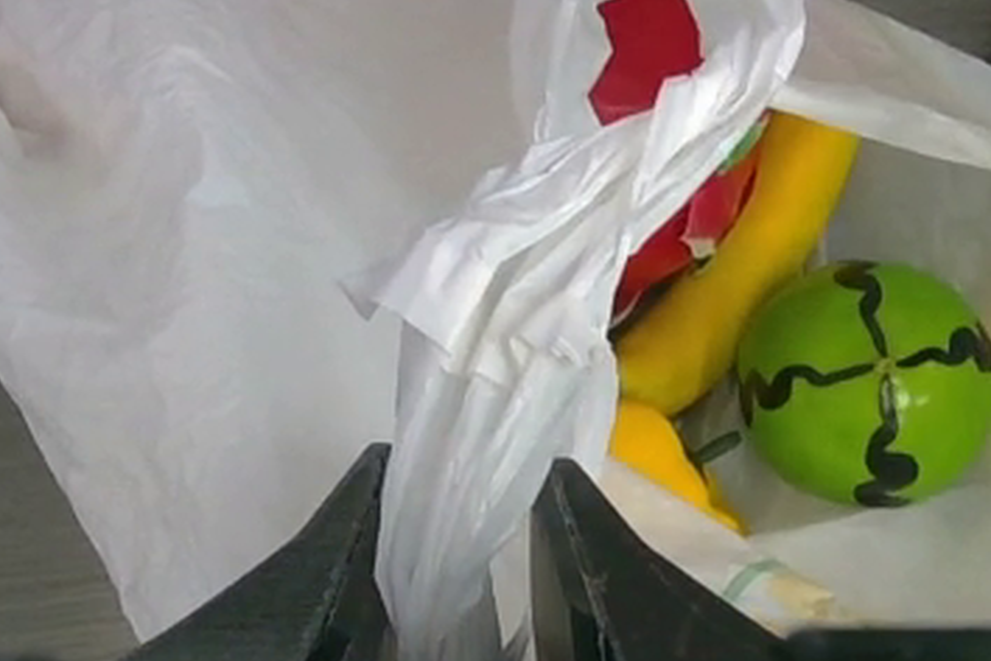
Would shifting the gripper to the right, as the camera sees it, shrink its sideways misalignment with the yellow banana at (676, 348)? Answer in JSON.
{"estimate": "yes"}

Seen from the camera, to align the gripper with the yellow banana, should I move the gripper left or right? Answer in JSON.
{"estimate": "right"}

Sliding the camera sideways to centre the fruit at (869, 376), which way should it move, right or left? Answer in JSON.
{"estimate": "right"}

